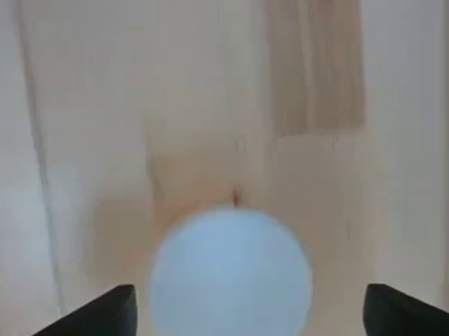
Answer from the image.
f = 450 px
I need to line up with the lone pill bottle at 229,291. How far sideways?
-> left by 0.6cm
Could you estimate how far the lone pill bottle at 229,291 is from the camera?
Options: 26.0cm | 5.5cm | 12.0cm
-> 12.0cm
